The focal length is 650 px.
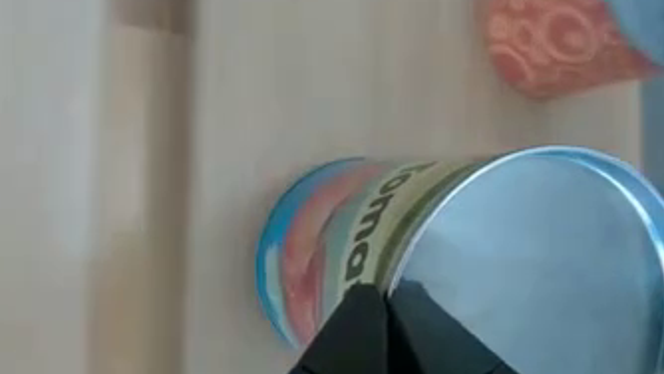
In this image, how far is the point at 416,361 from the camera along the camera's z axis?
0.250 ft

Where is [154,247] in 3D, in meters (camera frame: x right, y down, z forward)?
(-0.066, 0.022, 0.237)

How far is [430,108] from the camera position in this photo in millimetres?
244

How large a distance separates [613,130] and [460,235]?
194mm

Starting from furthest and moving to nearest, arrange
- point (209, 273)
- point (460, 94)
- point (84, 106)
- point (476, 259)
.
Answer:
point (460, 94) → point (84, 106) → point (209, 273) → point (476, 259)

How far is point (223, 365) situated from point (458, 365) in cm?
14.2

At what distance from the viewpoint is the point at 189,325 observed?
0.20m

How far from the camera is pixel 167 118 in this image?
0.24 m

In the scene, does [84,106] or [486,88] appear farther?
[486,88]

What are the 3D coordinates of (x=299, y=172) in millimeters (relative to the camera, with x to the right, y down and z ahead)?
(-11, -5, 218)

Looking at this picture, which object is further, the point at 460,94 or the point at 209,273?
the point at 460,94

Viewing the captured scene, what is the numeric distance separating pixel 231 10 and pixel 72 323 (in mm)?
121

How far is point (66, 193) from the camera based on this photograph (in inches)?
8.85

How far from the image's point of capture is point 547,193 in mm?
131

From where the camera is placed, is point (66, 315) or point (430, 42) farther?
point (430, 42)

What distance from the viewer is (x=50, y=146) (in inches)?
8.81

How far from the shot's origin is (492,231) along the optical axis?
0.13 metres

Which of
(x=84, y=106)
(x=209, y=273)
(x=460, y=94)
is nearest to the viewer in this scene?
(x=209, y=273)

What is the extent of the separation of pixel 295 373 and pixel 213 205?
0.453ft

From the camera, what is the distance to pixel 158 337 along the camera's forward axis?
23.5cm

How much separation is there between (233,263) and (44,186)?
75 millimetres

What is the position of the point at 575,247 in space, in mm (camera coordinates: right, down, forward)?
(50, 12, 133)
